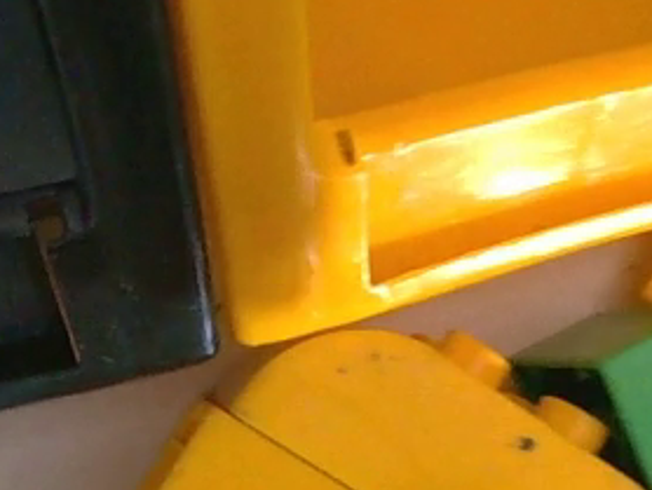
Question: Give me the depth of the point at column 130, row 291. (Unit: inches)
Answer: 3.7 in, roughly.

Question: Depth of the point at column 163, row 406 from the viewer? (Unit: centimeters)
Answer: Depth: 13.4 cm.

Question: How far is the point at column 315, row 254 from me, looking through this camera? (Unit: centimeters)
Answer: Depth: 9.6 cm.

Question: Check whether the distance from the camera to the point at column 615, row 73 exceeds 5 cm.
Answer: yes

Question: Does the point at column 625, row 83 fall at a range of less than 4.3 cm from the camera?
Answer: no

